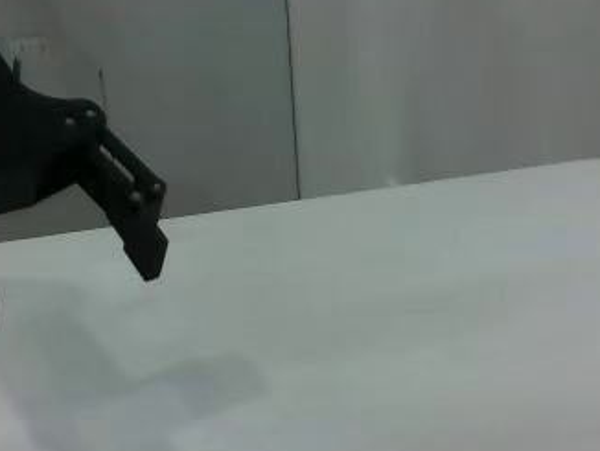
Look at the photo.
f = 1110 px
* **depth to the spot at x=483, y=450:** 20.3 inches
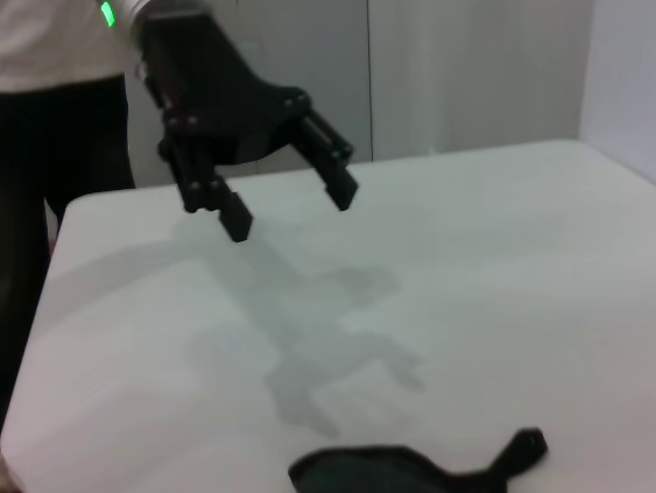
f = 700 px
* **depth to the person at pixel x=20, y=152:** 42.5 inches
